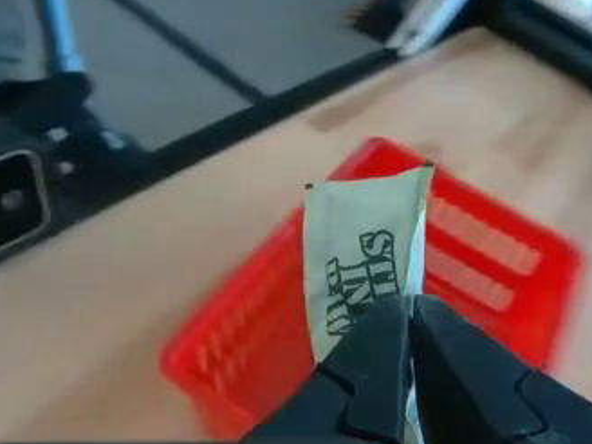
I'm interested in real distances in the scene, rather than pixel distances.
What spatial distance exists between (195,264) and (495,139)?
0.751 ft

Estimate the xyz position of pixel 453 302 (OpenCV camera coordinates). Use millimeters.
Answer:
(78, 39, 283)

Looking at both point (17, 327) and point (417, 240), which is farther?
point (17, 327)

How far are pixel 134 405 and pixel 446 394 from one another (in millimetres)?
175

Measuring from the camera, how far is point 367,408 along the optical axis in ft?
0.21

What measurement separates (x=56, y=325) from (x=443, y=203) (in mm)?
172

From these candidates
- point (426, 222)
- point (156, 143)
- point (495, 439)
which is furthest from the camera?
point (156, 143)

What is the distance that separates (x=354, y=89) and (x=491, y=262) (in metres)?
0.18

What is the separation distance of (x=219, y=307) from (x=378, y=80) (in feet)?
0.87

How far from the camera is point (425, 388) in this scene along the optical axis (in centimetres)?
8.9

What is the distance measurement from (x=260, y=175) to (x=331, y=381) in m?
0.26

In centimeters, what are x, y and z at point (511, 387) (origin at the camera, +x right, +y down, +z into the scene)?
(2.6, 2.0, 6.8)

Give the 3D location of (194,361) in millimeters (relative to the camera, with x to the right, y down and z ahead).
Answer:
(-32, 45, 193)

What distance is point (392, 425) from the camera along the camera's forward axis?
0.202 feet

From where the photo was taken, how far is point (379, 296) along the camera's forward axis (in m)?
0.10

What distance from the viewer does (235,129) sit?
1.141 ft

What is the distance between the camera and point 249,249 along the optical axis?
28.9cm

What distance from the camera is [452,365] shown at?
0.251 feet

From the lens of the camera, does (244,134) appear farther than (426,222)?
Yes

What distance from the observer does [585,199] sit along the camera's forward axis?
367 millimetres

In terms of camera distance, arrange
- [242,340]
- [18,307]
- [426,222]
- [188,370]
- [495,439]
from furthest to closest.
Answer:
[426,222] > [18,307] > [242,340] > [188,370] > [495,439]

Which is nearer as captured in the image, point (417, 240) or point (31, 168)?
point (417, 240)

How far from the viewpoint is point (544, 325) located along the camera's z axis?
231 millimetres
